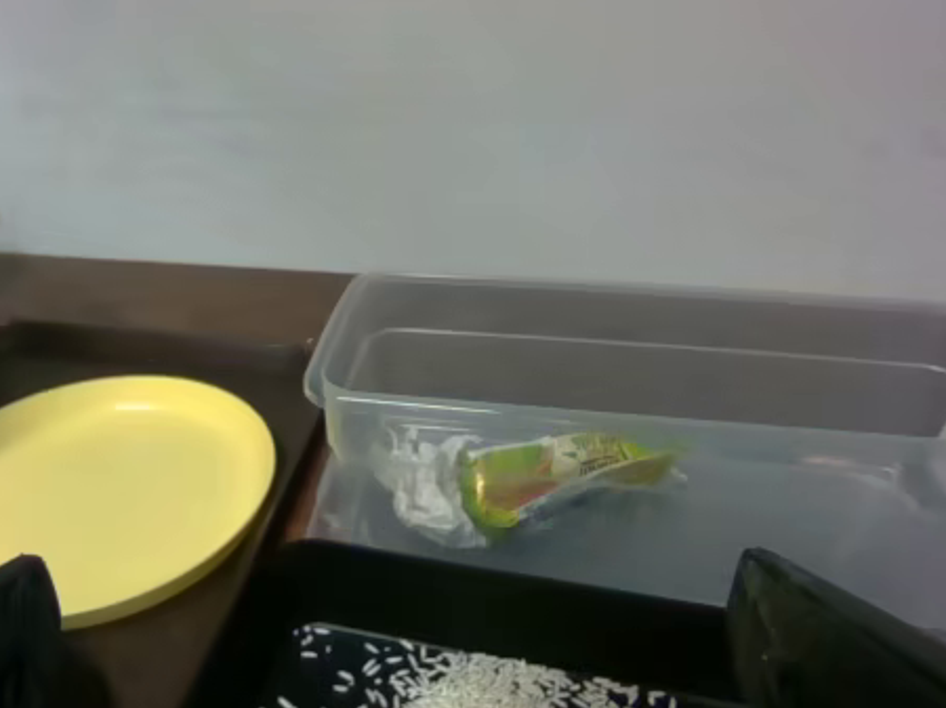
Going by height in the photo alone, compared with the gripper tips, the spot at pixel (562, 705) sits lower.
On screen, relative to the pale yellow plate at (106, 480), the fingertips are lower.
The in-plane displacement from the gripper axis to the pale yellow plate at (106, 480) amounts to 15 cm left and 14 cm down.
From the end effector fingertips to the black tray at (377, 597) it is 19 cm.
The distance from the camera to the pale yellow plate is 37 cm.
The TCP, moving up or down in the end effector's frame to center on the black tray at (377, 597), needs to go 13 cm down.
